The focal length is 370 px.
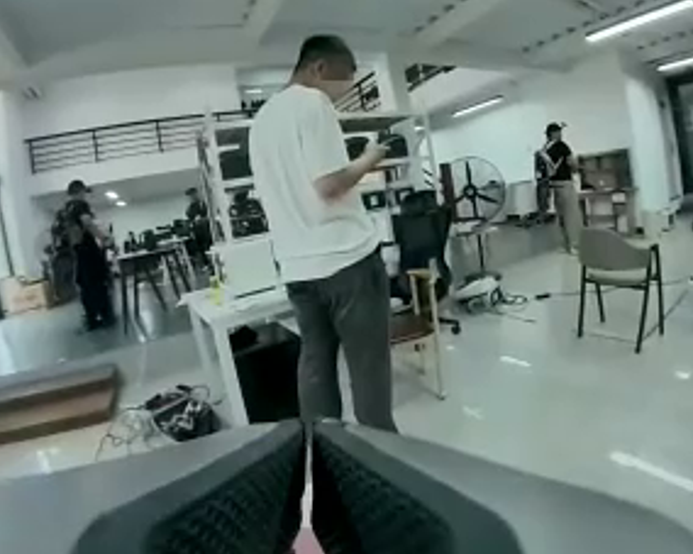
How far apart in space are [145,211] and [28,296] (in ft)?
8.101

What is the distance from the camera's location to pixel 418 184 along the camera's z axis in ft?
10.768

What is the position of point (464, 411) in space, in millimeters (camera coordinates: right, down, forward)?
(637, 726, 1928)

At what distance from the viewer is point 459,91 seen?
4.729 meters

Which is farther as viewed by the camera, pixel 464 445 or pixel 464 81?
pixel 464 81

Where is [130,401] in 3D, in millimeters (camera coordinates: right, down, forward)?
(-1496, 912, 2309)

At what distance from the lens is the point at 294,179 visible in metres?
1.215

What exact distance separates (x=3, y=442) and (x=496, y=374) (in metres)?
3.227

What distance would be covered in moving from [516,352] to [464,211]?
2263 millimetres

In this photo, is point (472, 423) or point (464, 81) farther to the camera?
point (464, 81)

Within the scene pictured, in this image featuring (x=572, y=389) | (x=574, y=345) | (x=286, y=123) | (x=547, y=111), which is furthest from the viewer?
(x=547, y=111)

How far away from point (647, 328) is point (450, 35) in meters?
3.132

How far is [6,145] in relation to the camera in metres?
3.597

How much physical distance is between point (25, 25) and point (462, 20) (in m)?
3.726

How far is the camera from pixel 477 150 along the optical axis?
5.222 metres

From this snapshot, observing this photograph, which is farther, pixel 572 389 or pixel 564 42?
pixel 564 42

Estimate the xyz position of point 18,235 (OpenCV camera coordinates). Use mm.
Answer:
(-4489, -461, 3926)

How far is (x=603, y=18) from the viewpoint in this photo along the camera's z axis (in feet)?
10.957

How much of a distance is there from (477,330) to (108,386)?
284.4 centimetres

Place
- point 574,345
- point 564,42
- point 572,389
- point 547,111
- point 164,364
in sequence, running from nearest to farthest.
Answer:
point 572,389, point 574,345, point 164,364, point 564,42, point 547,111

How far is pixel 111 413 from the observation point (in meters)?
2.165

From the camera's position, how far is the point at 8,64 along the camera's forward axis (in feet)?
6.054

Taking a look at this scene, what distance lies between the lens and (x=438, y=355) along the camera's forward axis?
2.062 m
